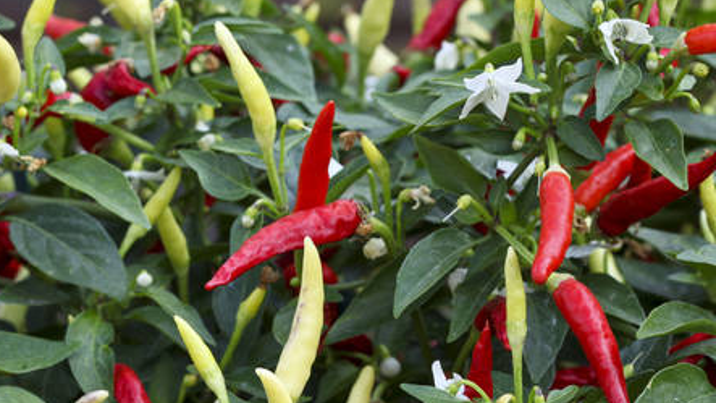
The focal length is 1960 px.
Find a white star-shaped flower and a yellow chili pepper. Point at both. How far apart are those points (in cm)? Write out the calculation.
White star-shaped flower: pixel (495, 88), depth: about 50.7 cm
Yellow chili pepper: pixel (304, 326), depth: about 49.8 cm
Offset in the image plane: about 7.9 cm
Depth offset = 50.7 - 49.8 = 0.9 cm
Straight-line distance = sqrt(offset in the image plane^2 + depth offset^2) = sqrt(7.9^2 + 0.9^2) = 8.0 cm
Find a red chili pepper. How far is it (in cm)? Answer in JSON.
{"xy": [290, 237], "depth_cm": 53.9}
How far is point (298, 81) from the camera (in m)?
0.608
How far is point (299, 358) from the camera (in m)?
0.500
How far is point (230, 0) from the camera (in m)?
0.622
